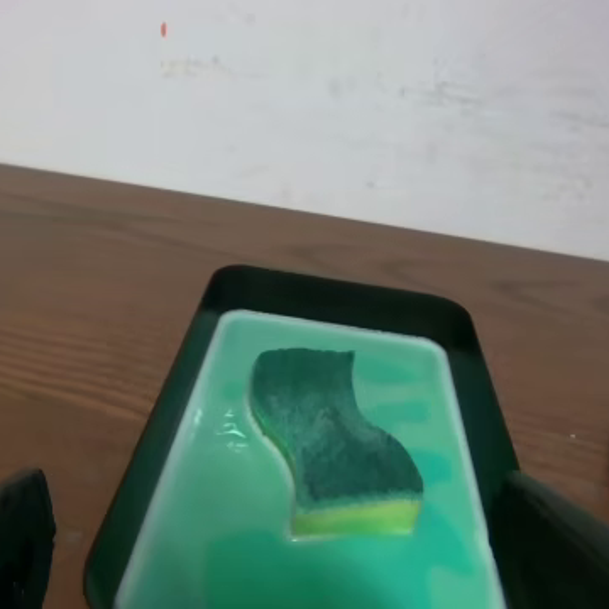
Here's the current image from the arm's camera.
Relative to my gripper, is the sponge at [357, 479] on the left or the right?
right

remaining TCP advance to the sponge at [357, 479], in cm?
about 15.1 cm

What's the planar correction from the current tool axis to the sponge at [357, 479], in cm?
right: 4.5 cm; down: 14.0 cm

